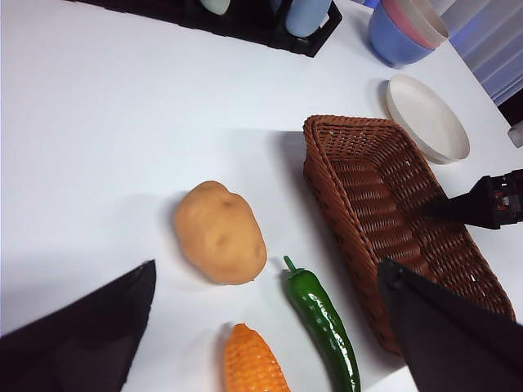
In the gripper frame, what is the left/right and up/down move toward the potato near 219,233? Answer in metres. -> It's 0.038 m to the left and 0.056 m down.
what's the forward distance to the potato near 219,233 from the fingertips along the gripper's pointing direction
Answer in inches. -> About 5.7 in, forward only.
